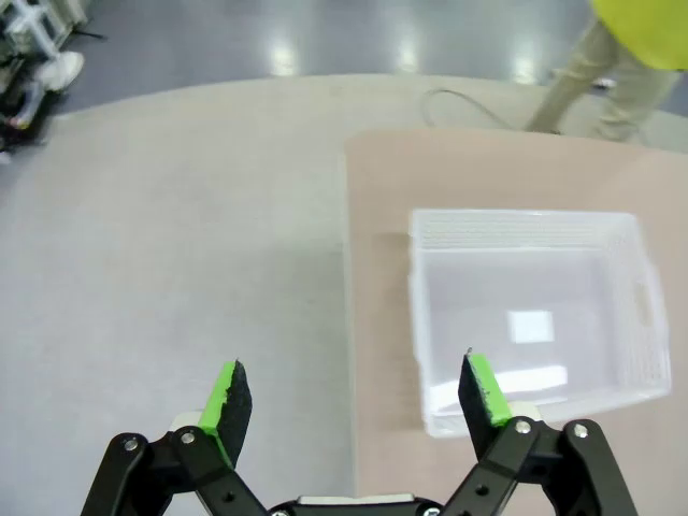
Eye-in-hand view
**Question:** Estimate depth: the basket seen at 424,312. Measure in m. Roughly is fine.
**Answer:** Around 0.4 metres

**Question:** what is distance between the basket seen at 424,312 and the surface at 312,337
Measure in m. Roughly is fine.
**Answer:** Around 1.0 metres

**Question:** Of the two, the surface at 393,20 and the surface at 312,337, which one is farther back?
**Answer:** The surface at 393,20

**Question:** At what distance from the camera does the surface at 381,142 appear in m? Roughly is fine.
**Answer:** Around 0.5 metres

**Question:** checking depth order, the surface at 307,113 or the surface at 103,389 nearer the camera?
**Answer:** The surface at 103,389

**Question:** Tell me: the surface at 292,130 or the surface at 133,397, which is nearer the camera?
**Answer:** The surface at 133,397

